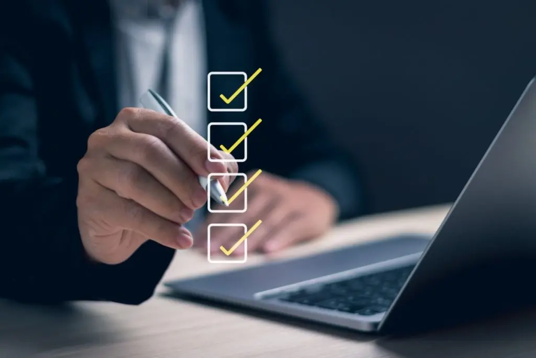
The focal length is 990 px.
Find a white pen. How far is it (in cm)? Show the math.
Position in the image: (166, 109)
Edge pixels: (148, 90), (226, 205)
Apparent size = sqrt((226 - 148)**2 + (205 - 90)**2) = 139 px
Physical size ~ 10.0 cm
Distance = focal length * physical size / apparent size = 990 * 10.0 / 139 = 71.2 cm
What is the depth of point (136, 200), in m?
0.69
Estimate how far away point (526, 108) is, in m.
0.62
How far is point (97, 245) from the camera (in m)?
0.76
